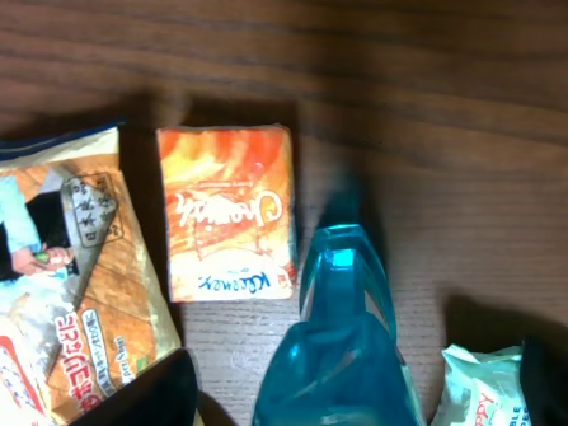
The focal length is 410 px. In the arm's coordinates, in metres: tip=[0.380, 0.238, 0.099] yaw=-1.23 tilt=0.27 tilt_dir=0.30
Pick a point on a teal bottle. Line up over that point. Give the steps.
Teal bottle: pixel (338, 411)
Where the gripper would land: (346, 378)
Error right in the picture ≈ -0.001 m
Error up in the picture ≈ 0.006 m (measured in the arm's xy plane; from this camera angle, the point appears below the landing spot)
Picture right, in the arm's axes = (cos(yaw), sin(yaw)) = (cos(-1.23), sin(-1.23)) = (0.334, -0.942)
Picture up, in the arm's axes = (-sin(yaw), cos(yaw)) = (0.942, 0.334)
Move = error right × picture right + error up × picture up = -0.001 × (0.334, -0.942) + 0.006 × (0.942, 0.334) = (0.005, 0.003) m
Target = tip + move = (0.380, 0.238) + (0.005, 0.003) = (0.385, 0.241) m
Length of the move = √(0.005² + 0.003²) = 0.006 m
Lined up before the move (within 0.02 m)? 0.006 < 0.02, so yes
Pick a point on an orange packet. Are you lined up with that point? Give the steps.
Orange packet: pixel (228, 176)
Where the gripper would land: (346, 378)
Error right in the picture ≈ -0.046 m
Error up in the picture ≈ 0.044 m
Picture right, in the arm's axes = (cos(yaw), sin(yaw)) = (cos(-1.23), sin(-1.23)) = (0.334, -0.942)
Picture up, in the arm's axes = (-sin(yaw), cos(yaw)) = (0.942, 0.334)
Move = error right × picture right + error up × picture up = -0.046 × (0.334, -0.942) + 0.044 × (0.942, 0.334) = (0.026, 0.058) m
Target = tip + move = (0.380, 0.238) + (0.026, 0.058) = (0.406, 0.296) m
Length of the move = √(0.026² + 0.058²) = 0.064 m
Lined up (within 0.02 m)? 0.064 ≥ 0.02, so no
